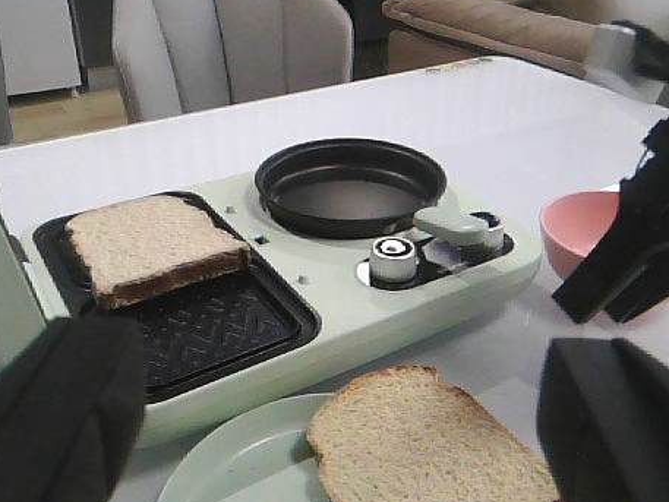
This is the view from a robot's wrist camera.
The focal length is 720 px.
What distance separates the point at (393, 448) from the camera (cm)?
42.6 centimetres.
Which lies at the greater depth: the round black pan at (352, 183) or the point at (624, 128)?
The point at (624, 128).
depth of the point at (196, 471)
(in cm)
42.0 centimetres.
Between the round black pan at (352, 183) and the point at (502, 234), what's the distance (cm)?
16.5 centimetres.
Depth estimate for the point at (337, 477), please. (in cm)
41.5 centimetres.
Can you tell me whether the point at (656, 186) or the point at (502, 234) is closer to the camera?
The point at (656, 186).
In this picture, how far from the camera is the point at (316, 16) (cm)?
141.2 centimetres.
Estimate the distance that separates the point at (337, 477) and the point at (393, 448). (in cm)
3.6 centimetres.
